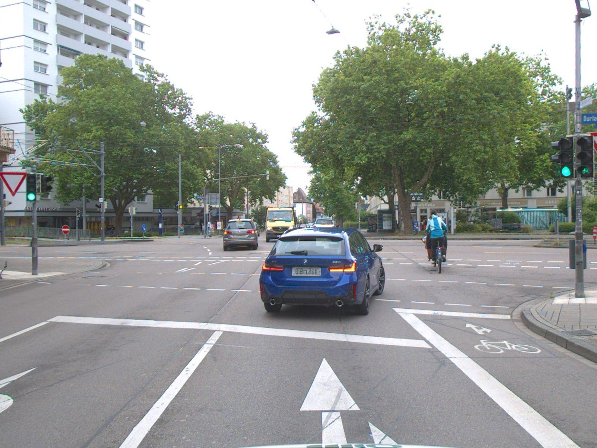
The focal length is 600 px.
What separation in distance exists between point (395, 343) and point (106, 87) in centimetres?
7340

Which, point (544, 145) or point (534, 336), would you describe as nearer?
point (534, 336)

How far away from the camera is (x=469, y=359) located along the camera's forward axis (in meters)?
6.74

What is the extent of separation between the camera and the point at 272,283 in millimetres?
9671

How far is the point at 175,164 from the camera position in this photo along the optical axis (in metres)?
73.2

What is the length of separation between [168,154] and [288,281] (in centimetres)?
6498

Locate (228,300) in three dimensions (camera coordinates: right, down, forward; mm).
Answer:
(-1411, 1464, 12221)

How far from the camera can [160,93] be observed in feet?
247

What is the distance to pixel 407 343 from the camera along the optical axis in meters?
7.78

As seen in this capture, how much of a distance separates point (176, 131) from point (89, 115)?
397 inches

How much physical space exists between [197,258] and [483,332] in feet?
61.4

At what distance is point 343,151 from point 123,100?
31255 millimetres

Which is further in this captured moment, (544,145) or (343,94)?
(544,145)

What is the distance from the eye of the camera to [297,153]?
60262 mm

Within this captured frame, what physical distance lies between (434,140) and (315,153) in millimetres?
10981

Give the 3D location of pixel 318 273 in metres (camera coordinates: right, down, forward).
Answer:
(0.31, 0.74, 9.55)

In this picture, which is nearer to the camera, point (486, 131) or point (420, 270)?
point (420, 270)

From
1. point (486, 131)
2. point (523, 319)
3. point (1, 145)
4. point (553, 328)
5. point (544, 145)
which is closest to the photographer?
point (553, 328)

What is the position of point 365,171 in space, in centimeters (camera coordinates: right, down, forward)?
(825, -612, 7417)

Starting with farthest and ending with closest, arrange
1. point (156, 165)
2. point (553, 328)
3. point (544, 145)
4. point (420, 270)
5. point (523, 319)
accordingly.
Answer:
point (544, 145) → point (156, 165) → point (420, 270) → point (523, 319) → point (553, 328)

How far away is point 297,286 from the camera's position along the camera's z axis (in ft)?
31.2

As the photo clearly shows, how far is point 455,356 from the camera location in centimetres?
681

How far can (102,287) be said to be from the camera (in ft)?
51.2
